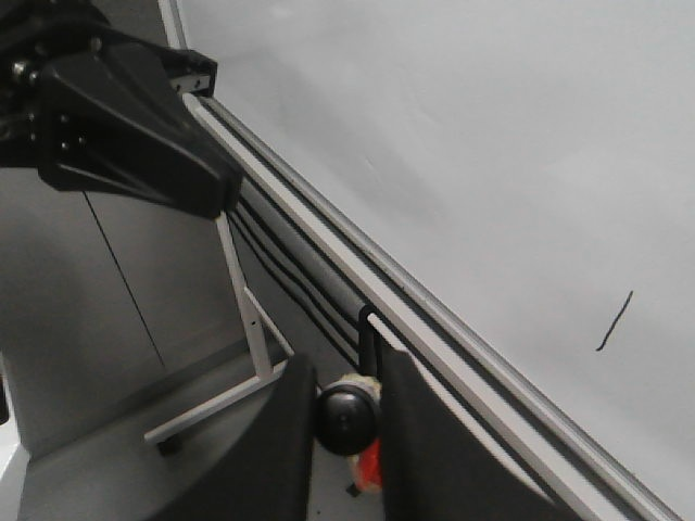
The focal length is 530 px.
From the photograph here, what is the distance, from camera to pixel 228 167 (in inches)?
7.90

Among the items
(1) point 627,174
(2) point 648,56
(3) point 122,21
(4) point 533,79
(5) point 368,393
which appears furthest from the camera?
(3) point 122,21

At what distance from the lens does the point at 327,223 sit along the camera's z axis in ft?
1.81

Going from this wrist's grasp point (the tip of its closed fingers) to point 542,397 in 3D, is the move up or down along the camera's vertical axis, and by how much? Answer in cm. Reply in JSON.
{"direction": "down", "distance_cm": 6.3}

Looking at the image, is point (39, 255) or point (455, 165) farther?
point (39, 255)

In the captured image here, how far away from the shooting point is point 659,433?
0.27m

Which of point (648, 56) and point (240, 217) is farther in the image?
point (240, 217)

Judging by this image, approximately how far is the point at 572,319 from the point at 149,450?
1196 mm

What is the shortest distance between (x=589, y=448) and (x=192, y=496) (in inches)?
12.24

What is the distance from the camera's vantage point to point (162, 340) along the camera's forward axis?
118.4cm

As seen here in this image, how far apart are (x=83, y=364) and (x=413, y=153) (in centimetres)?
100.1

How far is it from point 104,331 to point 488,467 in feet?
3.75

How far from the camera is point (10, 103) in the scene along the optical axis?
198mm

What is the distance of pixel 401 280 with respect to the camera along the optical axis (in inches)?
17.04

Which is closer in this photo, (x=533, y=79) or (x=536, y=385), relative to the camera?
(x=533, y=79)

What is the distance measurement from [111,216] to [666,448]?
0.89 metres

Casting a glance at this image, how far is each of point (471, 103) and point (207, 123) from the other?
0.54 m

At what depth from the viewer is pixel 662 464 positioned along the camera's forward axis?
0.28m

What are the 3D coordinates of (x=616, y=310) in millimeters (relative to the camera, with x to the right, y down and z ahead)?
(130, 30, 264)

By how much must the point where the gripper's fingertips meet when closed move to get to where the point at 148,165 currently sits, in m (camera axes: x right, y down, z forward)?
(-0.079, -0.064, 0.087)

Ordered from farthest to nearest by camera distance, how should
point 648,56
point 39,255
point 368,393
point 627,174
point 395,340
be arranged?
point 39,255 > point 395,340 > point 627,174 > point 648,56 > point 368,393

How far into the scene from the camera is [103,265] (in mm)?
983

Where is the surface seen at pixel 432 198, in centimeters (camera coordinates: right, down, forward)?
(5.4, -3.4, 35.7)

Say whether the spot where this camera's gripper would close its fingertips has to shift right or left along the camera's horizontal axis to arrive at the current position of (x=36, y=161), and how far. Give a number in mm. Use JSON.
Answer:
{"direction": "left", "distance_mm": 123}

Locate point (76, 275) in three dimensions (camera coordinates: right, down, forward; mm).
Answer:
(-496, 47, 966)

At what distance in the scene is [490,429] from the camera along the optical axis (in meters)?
0.42

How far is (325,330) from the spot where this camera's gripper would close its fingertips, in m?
0.55
